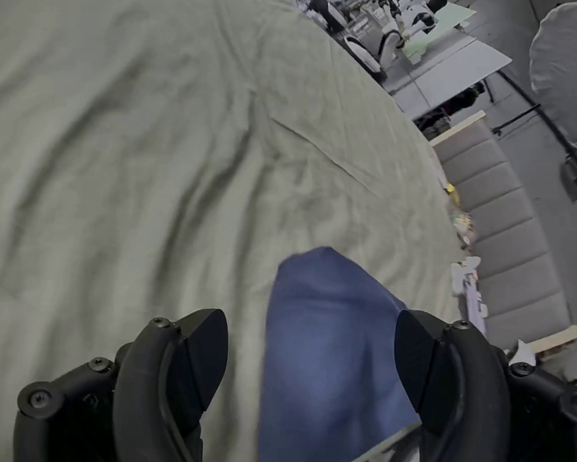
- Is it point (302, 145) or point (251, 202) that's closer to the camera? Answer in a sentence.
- Point (251, 202) is closer to the camera.
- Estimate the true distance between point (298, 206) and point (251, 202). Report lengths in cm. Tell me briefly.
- ~5.6 cm
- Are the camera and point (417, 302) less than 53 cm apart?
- yes
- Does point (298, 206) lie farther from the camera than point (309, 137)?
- no
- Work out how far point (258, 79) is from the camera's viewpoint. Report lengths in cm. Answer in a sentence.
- I'd say 27.6 cm.
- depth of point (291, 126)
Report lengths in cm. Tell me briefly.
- 28.6 cm.
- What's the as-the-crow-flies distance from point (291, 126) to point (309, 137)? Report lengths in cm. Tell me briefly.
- roughly 3.1 cm
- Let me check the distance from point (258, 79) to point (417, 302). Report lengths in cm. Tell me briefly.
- Around 41.7 cm, point to point.
